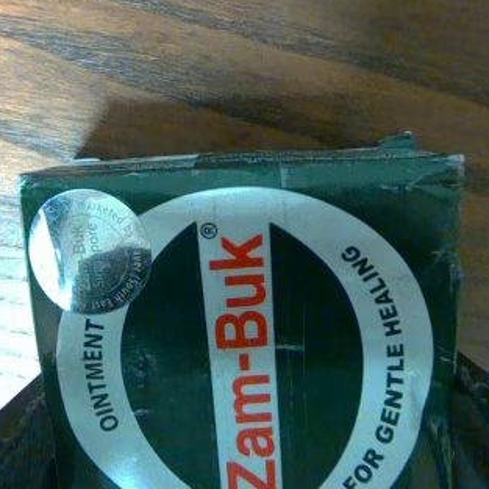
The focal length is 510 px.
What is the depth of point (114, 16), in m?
0.091
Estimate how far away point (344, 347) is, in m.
0.073
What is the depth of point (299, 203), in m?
0.070
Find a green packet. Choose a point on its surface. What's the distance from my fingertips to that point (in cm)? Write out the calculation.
Where the fingertips would meet: at (228, 391), depth ≈ 9.5 cm
Green packet: at (246, 272), depth ≈ 7.1 cm
Ahead = object depth − fingertip depth = 7.1 − 9.5 = -2.4 cm
Right of the fingertips ≈ 0.2 cm
Down from the fingertips ≈ -2.5 cm
Straight-line distance = √(ahead² + right² + down²) = √((-2.4)² + 0.2² + (-2.5)²) = 3.5 cm
